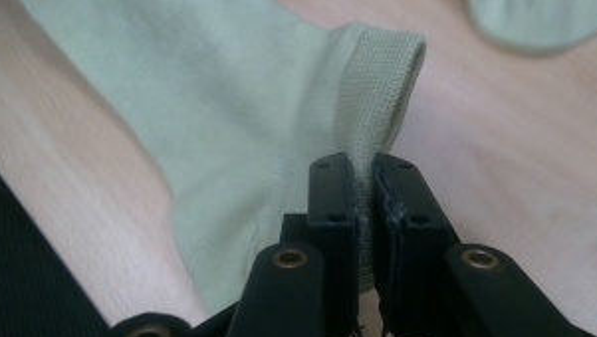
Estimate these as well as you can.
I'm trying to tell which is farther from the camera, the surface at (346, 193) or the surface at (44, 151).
surface at (44, 151)
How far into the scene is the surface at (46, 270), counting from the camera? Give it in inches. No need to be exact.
6
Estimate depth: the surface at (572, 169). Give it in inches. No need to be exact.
6
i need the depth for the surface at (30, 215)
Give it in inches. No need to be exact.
6
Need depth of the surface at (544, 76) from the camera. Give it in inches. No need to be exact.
6
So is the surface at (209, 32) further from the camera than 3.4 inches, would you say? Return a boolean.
true
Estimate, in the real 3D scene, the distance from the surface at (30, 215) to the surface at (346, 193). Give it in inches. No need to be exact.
5
